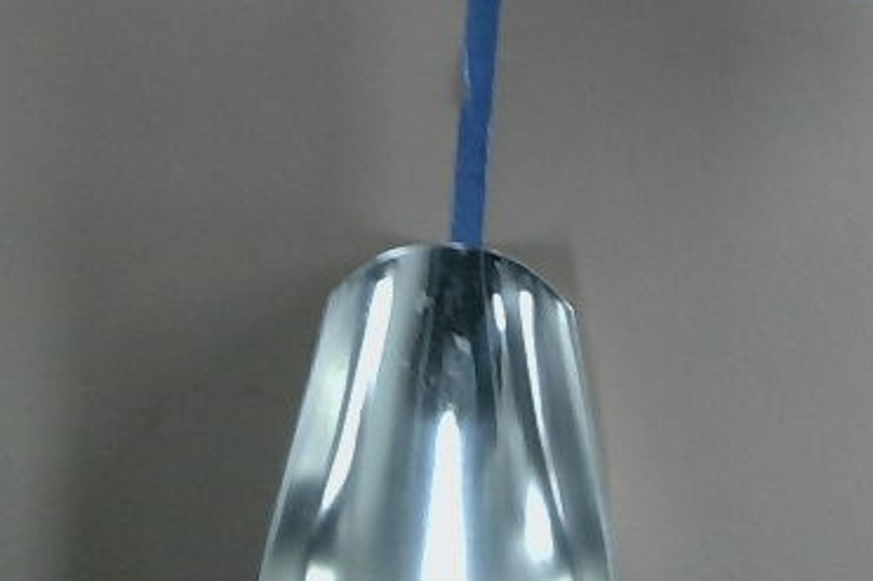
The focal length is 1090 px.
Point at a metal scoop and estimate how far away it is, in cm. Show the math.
Position in the image: (436, 568)
Edge pixels: (283, 478), (598, 478)
Apparent size = 598 - 283 = 315 px
Real size ≈ 9.0 cm
Distance from the camera = focal length * real size / apparent size = 1090 * 9.0 / 315 = 31.1 cm
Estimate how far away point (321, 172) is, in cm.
33.0
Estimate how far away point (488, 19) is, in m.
0.328
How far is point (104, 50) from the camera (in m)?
0.330
